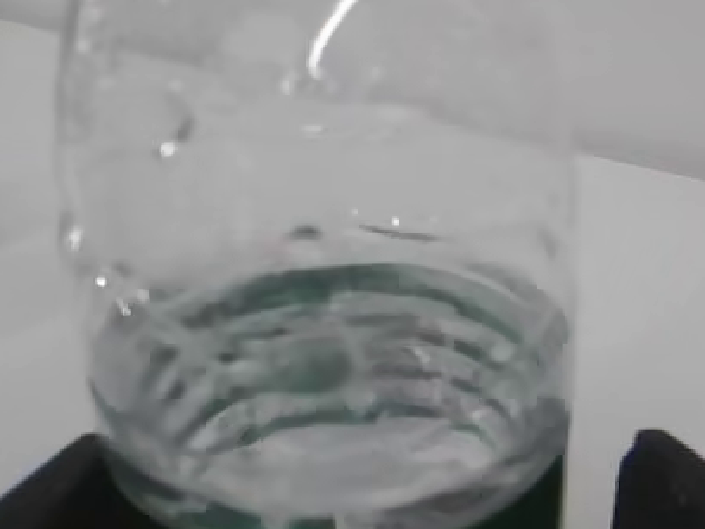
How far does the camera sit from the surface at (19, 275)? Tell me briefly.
The z-distance from the camera to the surface at (19, 275) is 33.1 cm.
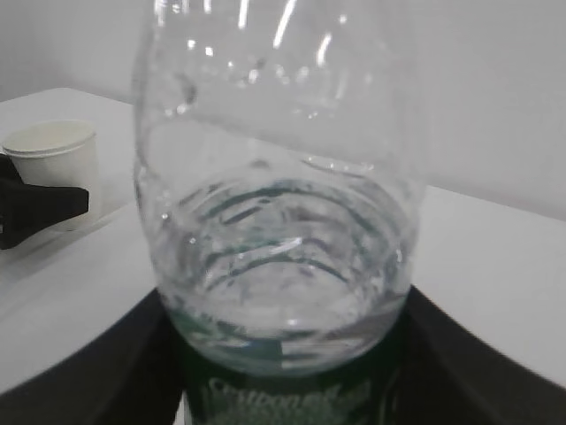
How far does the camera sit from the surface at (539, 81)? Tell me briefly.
The z-distance from the camera to the surface at (539, 81) is 37.1 cm.
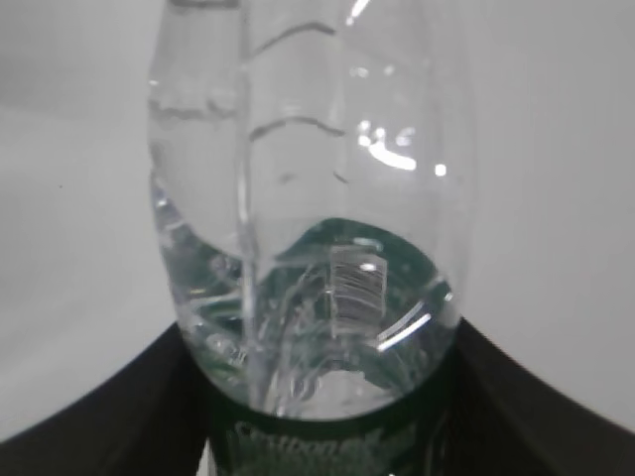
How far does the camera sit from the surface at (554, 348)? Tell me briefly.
The z-distance from the camera to the surface at (554, 348) is 33.3 cm.
